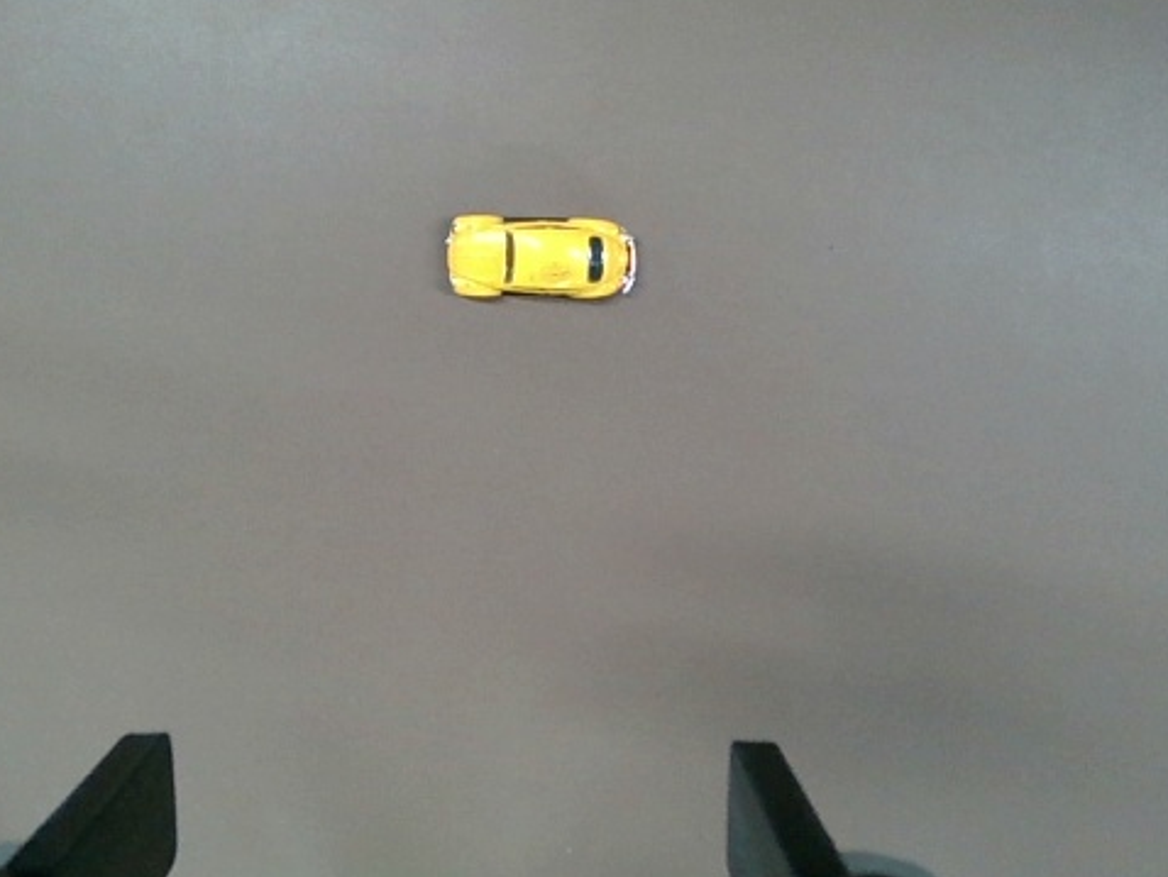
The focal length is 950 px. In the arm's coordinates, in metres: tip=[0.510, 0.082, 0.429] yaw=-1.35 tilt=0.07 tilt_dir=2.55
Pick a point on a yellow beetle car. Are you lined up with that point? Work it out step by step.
Yellow beetle car: pixel (497, 255)
Where the gripper would land: (532, 398)
Offset right in the picture: about -0.018 m
Offset up in the picture: about 0.089 m
Picture right, in the arm's axes = (cos(yaw), sin(yaw)) = (cos(-1.35), sin(-1.35)) = (0.219, -0.976)
Picture up, in the arm's axes = (-sin(yaw), cos(yaw)) = (0.976, 0.219)
Move = offset right * picture right + offset up * picture up = -0.018 * (0.219, -0.976) + 0.089 * (0.976, 0.219) = (0.083, 0.037) m
Target = tip + move = (0.510, 0.082) + (0.083, 0.037) = (0.593, 0.119) m
Distance to move = sqrt(0.083^2 + 0.037^2) = 0.091 m
Lined up (within 0.02 m)? 0.091 >= 0.02, so no
